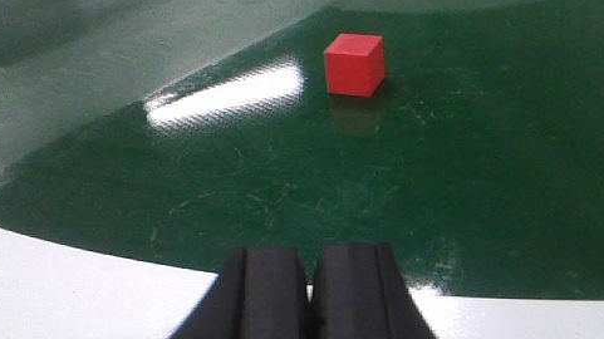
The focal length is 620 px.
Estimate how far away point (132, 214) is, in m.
0.370
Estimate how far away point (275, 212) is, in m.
0.355
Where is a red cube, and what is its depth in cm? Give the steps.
Pixel: (354, 64)
Edge pixels: (355, 33), (355, 96)
Size in the image = 96 - 33 = 63 px
Real size: about 4.9 cm
Distance = focal length * real size / size in the image = 620 * 4.9 / 63 = 48.2 cm
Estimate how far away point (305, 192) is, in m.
0.369
